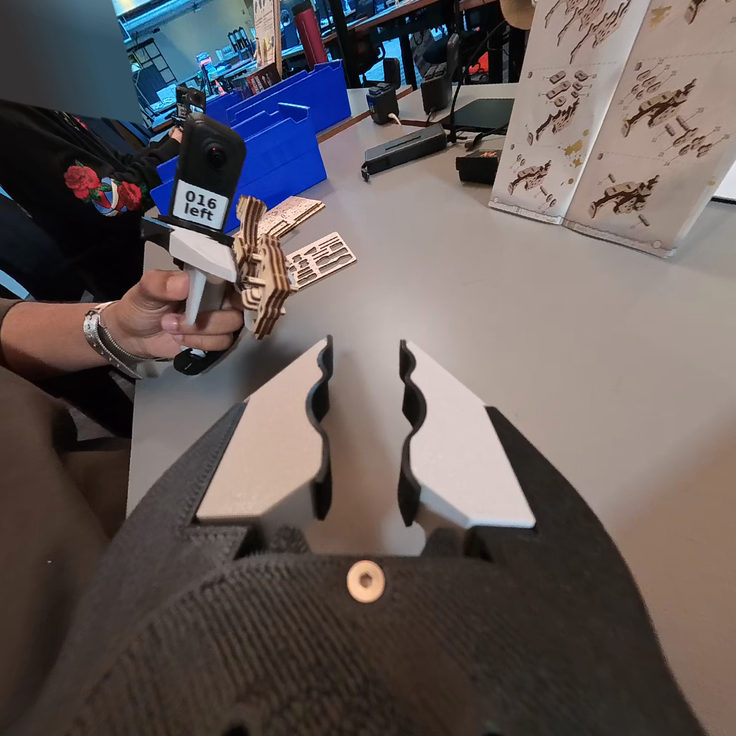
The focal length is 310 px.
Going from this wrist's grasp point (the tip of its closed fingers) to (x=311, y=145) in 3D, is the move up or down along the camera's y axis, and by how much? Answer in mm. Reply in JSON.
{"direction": "up", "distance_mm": 356}

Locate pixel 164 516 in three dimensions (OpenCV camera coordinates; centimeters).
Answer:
(-4.1, 3.0, 6.3)

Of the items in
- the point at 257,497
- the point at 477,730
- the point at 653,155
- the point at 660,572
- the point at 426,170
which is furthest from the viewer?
the point at 426,170

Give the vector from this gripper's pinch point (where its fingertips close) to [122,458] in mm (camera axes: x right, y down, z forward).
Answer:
(-221, 96, 125)

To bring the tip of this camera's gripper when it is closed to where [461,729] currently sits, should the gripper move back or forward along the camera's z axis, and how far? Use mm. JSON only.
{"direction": "back", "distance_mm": 116}

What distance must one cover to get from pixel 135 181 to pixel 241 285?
0.97 m

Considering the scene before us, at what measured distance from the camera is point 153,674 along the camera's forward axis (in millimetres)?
41

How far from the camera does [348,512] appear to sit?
0.605 feet

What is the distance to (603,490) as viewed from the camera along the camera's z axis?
0.15 meters

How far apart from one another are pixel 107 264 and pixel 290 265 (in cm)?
89.1

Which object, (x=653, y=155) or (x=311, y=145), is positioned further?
(x=311, y=145)

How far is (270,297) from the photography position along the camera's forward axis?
0.518ft

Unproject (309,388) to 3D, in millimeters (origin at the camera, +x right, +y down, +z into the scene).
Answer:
(-19, 7, 99)

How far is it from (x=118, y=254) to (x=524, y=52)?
246.4 cm

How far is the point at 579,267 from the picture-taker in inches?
9.68

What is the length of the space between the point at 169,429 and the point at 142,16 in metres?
6.74

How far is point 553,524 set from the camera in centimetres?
6.2

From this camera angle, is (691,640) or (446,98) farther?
(446,98)

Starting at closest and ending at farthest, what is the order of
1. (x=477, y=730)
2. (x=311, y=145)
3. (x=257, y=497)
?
(x=477, y=730) → (x=257, y=497) → (x=311, y=145)

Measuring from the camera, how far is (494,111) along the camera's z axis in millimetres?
508

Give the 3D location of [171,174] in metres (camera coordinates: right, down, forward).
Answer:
(-0.391, -0.385, 0.614)

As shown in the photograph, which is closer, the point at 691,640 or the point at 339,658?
the point at 339,658

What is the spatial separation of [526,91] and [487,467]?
352 millimetres

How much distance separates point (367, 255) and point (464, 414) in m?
0.31

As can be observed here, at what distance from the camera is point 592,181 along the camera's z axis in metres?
0.25

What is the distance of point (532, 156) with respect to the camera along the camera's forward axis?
0.28 meters

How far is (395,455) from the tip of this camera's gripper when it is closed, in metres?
0.09
